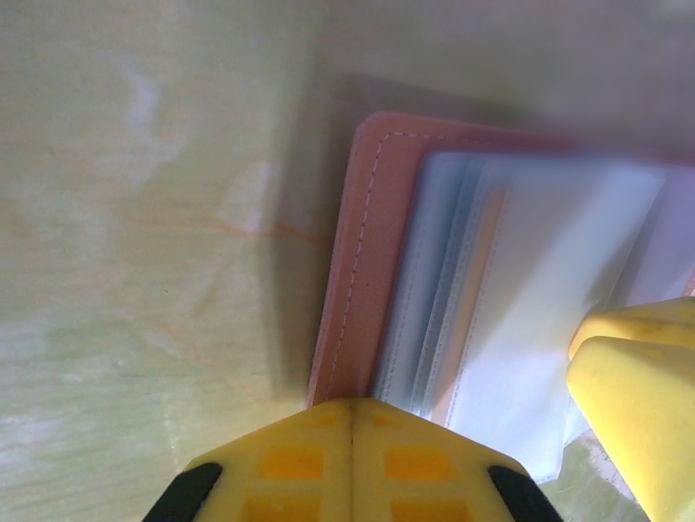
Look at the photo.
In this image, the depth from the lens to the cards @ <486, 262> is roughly 3.4 in.
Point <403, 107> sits 2.9 in from the camera.
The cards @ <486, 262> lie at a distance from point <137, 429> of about 2.8 in.
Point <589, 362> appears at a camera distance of 4.1 in.
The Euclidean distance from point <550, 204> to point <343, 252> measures 1.8 in.
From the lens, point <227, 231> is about 2.7 in away.
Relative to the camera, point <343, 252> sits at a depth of 3.0 in.
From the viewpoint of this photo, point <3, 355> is 2.3 in away.
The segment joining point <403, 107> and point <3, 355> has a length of 2.8 in.
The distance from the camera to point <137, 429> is 2.9 in.
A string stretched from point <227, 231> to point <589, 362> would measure 3.6 in.
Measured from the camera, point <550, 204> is 3.5 in away.
